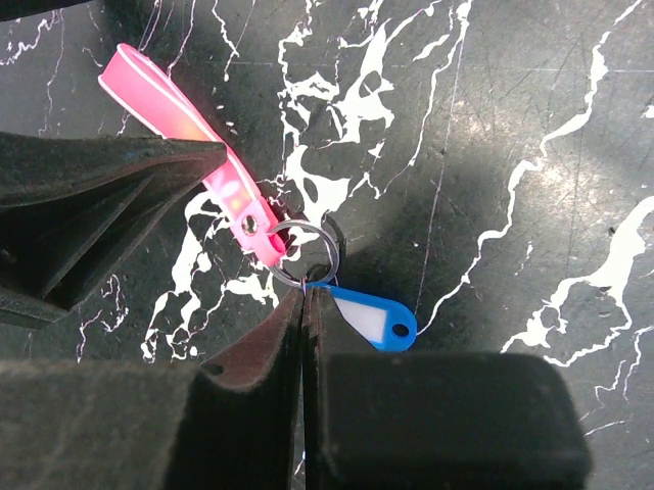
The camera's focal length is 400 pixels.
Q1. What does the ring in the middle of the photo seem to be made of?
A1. The ring seems to be made of metal.

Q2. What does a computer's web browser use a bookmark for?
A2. Saving a page's address for later

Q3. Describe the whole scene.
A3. A pink strap and a blue tag with a pale label are joined by a ring, lying on a shiny black surface with white marble-like veins. Dark gripper parts reach in from the left and the bottom of the view, partly covering the items.

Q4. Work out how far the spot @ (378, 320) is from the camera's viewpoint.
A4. 0.147 meters from the camera.

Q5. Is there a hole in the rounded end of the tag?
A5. Yes, there is a hole near the tag's rounded end.

